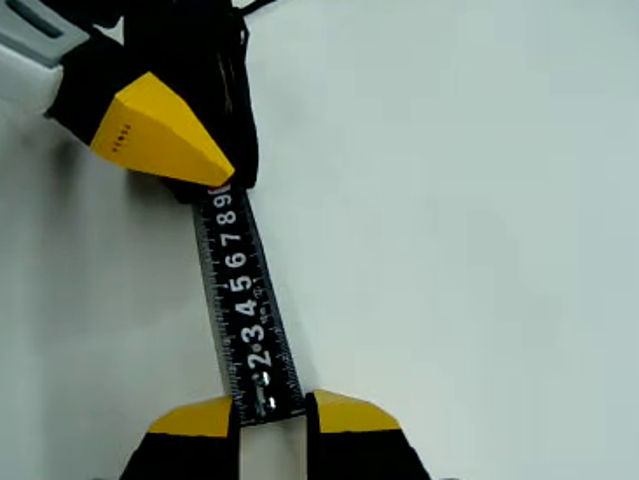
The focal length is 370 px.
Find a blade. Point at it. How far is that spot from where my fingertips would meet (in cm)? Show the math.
Where the fingertips would meet: at (288, 392), depth: about 12.5 cm
Blade: at (245, 297), depth: about 12.9 cm
Forward = object depth - fingertip depth = 12.9 - 12.5 = 0.4 cm
Right of the fingertips: about -1.5 cm
Down from the fingertips: about -3.6 cm
Straight-line distance = sqrt(forward^2 + right^2 + down^2) = sqrt(0.4^2 + (-1.5)^2 + (-3.6)^2) = 3.9 cm
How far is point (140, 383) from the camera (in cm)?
12.8
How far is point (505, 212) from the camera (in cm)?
15.5
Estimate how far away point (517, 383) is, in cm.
11.7
